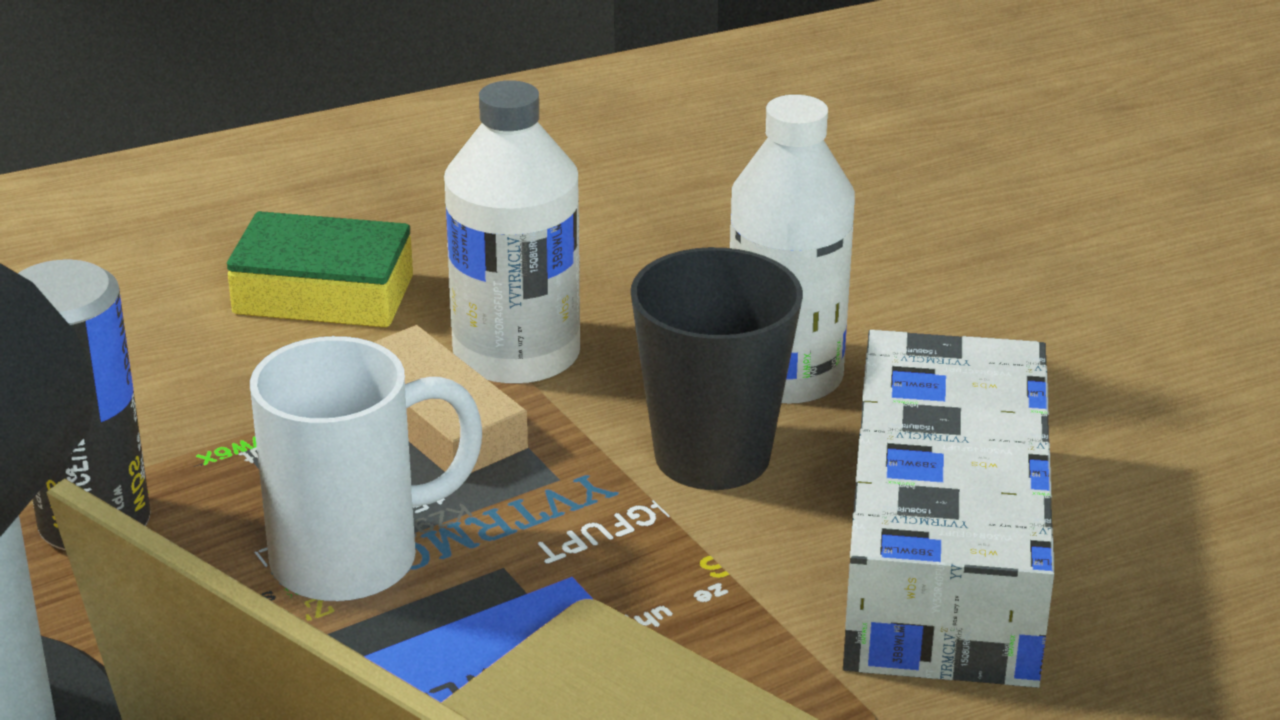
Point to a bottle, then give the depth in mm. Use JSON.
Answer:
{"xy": [802, 234], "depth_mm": 1148}

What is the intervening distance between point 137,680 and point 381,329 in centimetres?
47.4

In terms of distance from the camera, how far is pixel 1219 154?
1.429 meters

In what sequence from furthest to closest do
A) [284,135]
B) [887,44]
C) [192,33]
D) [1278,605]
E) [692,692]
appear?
[192,33] → [887,44] → [284,135] → [1278,605] → [692,692]

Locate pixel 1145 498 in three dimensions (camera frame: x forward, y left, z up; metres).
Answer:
(1.138, -0.247, -0.068)

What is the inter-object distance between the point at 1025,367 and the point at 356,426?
1.064 ft

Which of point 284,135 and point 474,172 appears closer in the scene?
point 474,172

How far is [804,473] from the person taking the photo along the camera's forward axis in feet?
3.785

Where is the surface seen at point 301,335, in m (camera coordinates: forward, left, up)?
(1.256, 0.182, 0.013)

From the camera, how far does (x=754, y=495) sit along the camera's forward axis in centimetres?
113.8

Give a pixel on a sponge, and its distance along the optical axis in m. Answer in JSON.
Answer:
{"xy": [320, 269], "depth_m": 1.247}

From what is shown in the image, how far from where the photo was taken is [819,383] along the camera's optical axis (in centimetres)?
120.3

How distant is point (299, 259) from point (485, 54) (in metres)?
2.237

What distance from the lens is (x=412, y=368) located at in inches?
46.55

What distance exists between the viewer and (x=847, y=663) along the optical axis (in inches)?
40.46

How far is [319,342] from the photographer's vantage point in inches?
41.95

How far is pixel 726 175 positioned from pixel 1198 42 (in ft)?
1.215

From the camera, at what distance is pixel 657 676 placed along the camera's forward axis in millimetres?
1007

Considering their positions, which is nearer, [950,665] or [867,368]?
[950,665]
